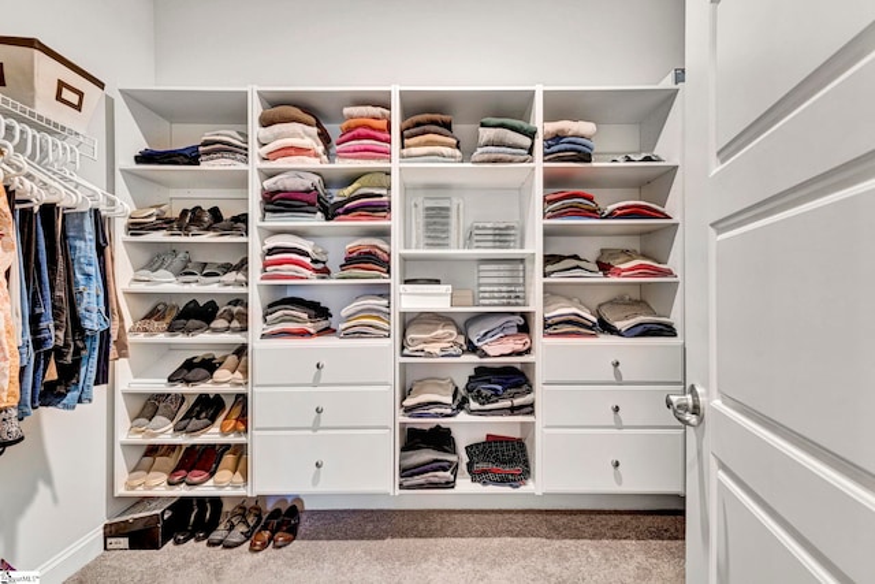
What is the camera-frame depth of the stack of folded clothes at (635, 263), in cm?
198.2
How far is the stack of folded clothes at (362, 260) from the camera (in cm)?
197.3
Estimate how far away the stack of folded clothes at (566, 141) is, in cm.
196.0
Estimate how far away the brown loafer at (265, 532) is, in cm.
186.6
